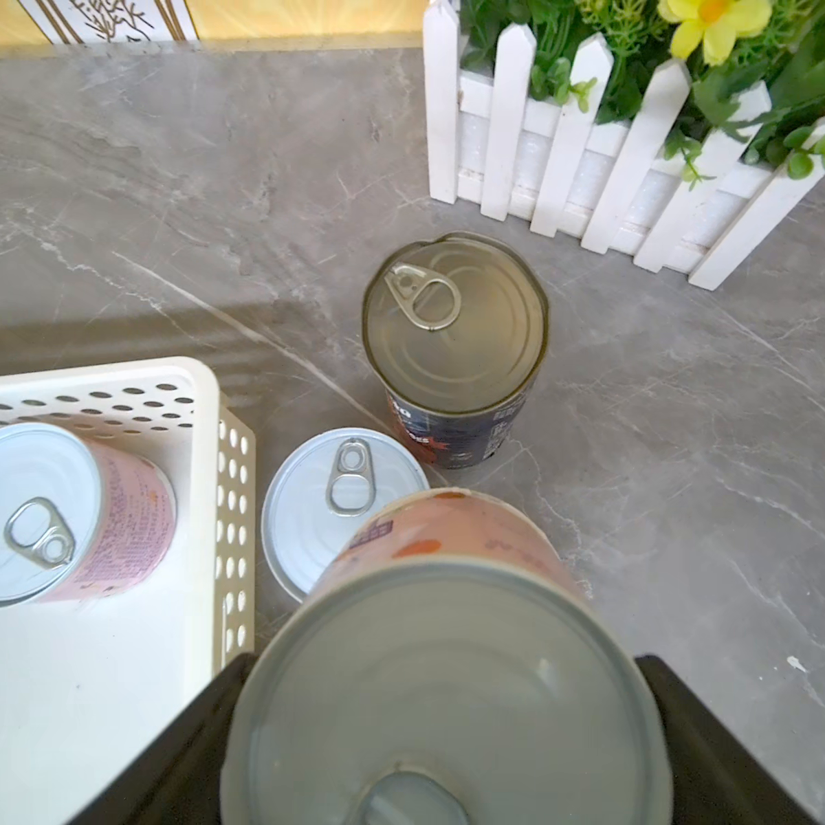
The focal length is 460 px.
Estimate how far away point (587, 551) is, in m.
0.26
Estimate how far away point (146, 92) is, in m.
0.35
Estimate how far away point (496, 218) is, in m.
0.32
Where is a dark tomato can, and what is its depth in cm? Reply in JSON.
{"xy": [455, 304], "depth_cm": 18.0}
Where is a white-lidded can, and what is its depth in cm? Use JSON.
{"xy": [47, 517], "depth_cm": 20.5}
